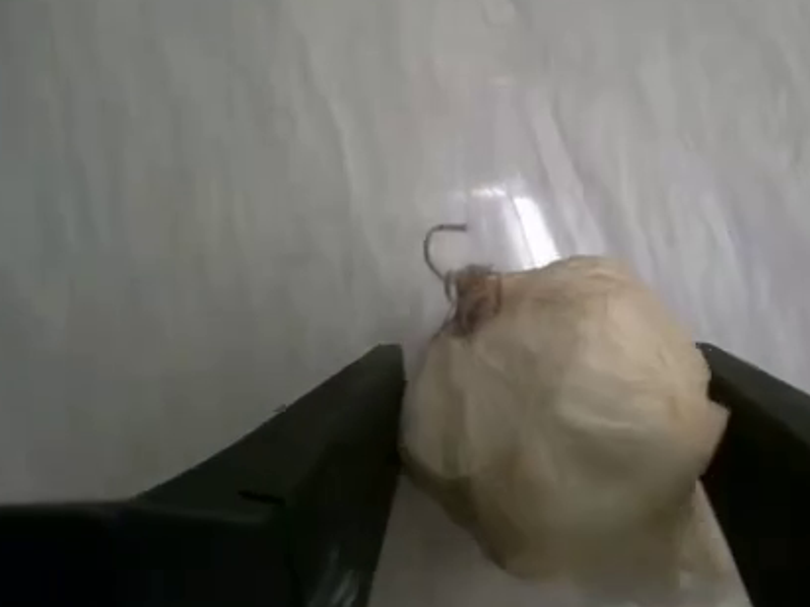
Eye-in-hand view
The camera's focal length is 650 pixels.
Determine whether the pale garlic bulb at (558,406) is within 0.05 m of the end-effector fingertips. yes
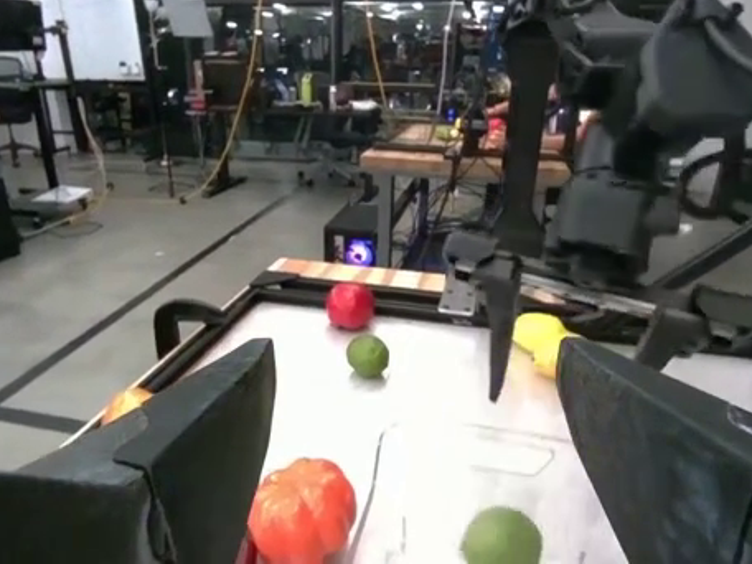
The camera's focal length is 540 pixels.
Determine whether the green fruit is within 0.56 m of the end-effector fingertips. yes
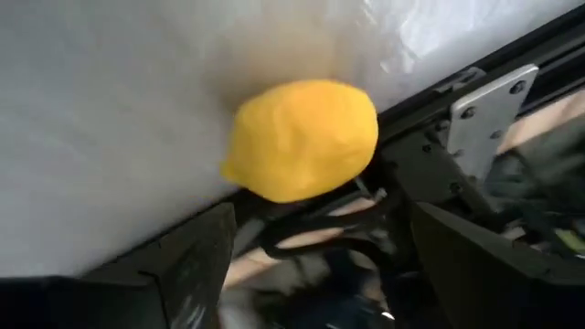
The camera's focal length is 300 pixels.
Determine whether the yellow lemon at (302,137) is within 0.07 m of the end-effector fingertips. yes
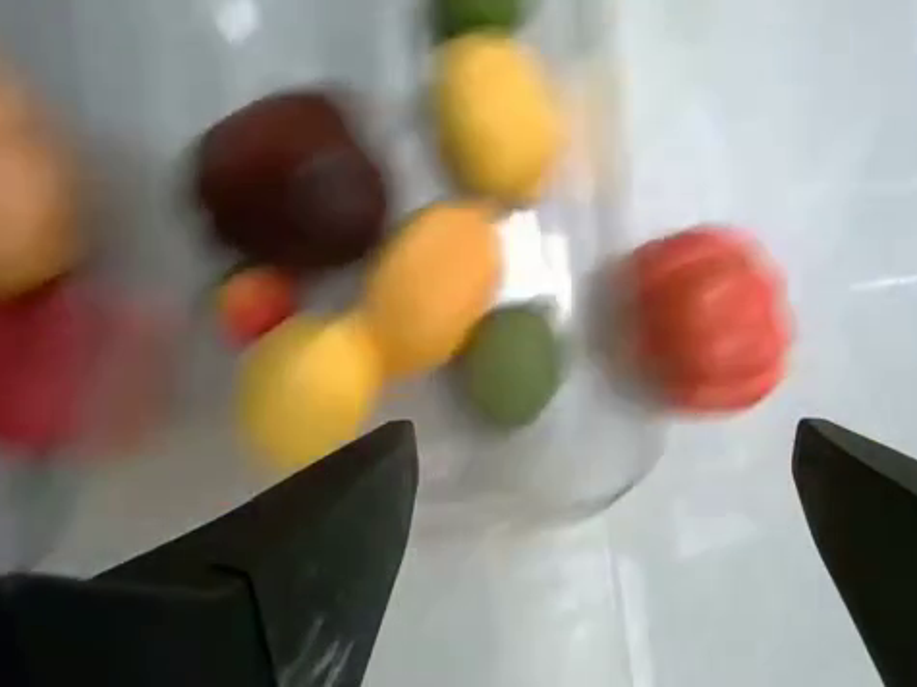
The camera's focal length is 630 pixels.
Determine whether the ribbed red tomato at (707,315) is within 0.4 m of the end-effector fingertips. yes
